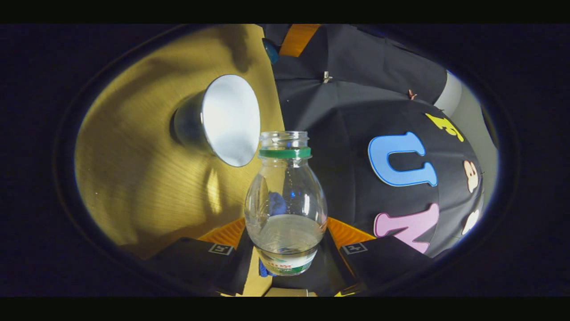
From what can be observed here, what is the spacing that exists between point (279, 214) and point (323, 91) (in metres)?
0.63

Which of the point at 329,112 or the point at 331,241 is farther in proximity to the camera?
the point at 329,112

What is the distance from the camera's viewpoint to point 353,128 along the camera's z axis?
476 mm

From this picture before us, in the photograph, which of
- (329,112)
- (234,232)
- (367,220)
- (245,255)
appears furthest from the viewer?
(329,112)

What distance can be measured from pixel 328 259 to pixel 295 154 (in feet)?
0.30

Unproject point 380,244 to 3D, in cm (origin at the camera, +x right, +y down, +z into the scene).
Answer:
(6.9, 6.0, 6.1)

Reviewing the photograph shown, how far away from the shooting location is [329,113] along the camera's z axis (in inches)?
19.94

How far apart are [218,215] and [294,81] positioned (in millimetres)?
702

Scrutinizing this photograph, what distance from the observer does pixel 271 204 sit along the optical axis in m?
0.09

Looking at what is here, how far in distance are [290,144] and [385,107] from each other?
0.61 metres

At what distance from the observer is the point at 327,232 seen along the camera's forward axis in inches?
4.00

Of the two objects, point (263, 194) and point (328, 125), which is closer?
point (263, 194)

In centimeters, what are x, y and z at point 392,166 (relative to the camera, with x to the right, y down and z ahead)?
(44.2, -2.4, 41.5)

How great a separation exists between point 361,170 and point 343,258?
49.7 centimetres

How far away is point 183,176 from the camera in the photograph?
0.08 m

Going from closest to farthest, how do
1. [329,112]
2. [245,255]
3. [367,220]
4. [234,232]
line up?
[245,255] → [234,232] → [367,220] → [329,112]

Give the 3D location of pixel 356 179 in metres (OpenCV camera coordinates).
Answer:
(0.277, 0.038, 0.472)

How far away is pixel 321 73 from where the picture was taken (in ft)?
1.49

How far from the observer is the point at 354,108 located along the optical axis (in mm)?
452

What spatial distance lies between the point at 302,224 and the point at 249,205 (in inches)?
1.65

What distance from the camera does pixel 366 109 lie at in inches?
16.93

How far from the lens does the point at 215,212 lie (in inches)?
4.95
